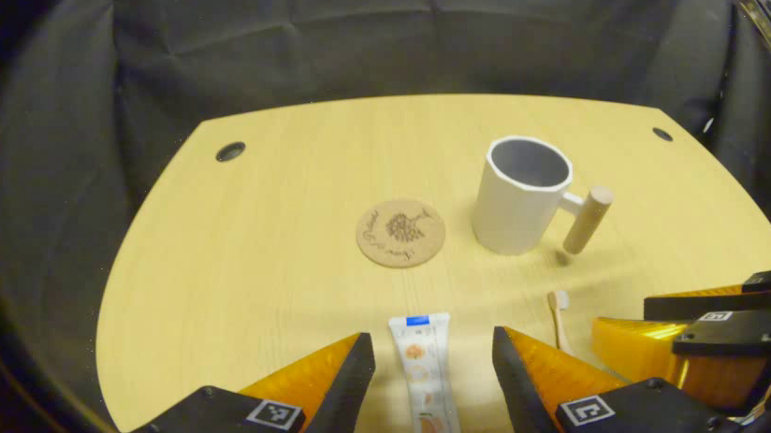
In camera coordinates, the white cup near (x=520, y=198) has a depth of 8.6 inches.
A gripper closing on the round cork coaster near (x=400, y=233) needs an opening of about 3.5 inches.
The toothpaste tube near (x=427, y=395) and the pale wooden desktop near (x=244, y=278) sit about 8.3 inches from each other.
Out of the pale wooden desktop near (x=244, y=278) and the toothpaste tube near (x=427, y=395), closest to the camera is the toothpaste tube.
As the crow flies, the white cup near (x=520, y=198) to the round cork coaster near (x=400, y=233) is 5.0 inches.
